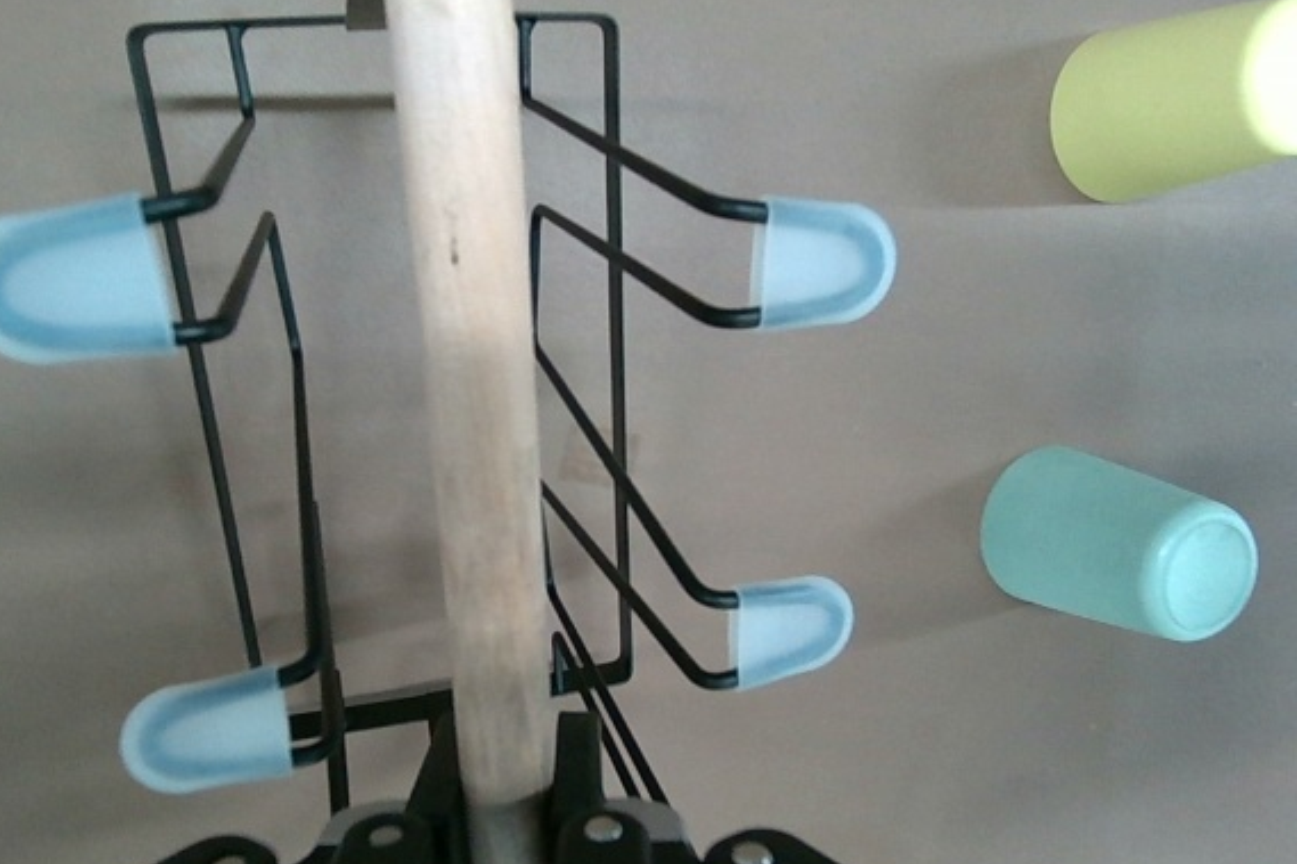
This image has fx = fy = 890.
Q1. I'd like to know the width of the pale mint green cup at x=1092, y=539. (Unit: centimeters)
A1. About 6.3 centimeters across.

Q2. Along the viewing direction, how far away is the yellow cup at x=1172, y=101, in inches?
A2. It's roughly 13.5 inches from the lens.

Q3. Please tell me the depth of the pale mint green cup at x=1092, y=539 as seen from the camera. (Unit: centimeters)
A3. Estimated at 36.1 centimeters.

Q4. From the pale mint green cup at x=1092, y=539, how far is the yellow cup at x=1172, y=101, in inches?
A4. My estimate is 6.9 inches.

